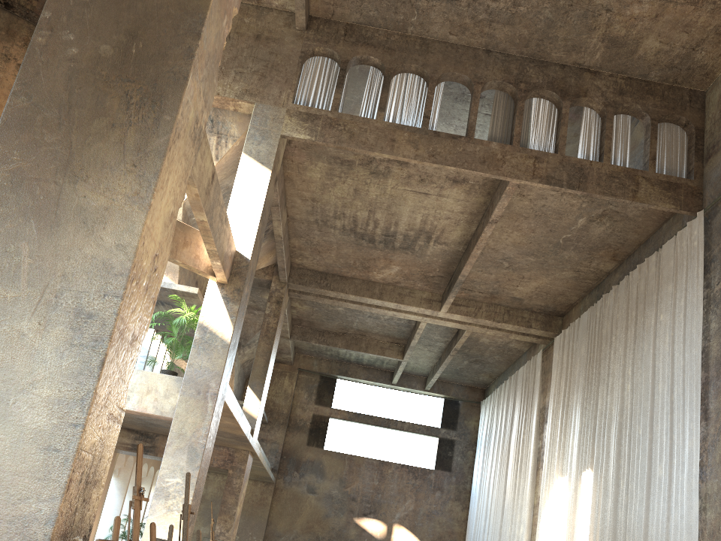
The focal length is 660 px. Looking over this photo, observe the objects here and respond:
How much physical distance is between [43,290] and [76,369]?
1.78 ft

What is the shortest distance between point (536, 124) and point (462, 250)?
4132 millimetres

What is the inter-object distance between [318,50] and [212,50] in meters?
8.91

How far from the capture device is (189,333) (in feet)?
53.2

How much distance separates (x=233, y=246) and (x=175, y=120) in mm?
6969

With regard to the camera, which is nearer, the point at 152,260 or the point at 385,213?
the point at 152,260

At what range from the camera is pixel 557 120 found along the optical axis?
44.2 feet

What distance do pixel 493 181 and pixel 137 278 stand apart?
35.0 ft

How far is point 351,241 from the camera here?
1737 centimetres

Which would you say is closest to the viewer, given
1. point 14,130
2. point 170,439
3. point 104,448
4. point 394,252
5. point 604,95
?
point 104,448

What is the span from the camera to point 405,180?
1436 cm

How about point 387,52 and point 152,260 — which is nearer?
point 152,260

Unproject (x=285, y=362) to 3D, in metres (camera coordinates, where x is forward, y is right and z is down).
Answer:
(27.43, -3.17, 3.85)

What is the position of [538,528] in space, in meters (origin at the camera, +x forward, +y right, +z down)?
(16.91, 4.76, 6.85)

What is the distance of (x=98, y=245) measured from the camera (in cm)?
408

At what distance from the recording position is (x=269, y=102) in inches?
507

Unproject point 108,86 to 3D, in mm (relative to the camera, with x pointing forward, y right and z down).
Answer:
(4540, -1665, -1205)

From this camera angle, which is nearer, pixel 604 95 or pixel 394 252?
pixel 604 95

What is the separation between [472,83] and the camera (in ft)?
44.0

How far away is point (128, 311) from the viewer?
4.07 m

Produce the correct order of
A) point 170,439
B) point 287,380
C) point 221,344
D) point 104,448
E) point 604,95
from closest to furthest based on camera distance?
1. point 104,448
2. point 170,439
3. point 221,344
4. point 604,95
5. point 287,380

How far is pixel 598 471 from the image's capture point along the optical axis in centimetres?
1405

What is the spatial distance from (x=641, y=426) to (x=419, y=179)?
6.68m
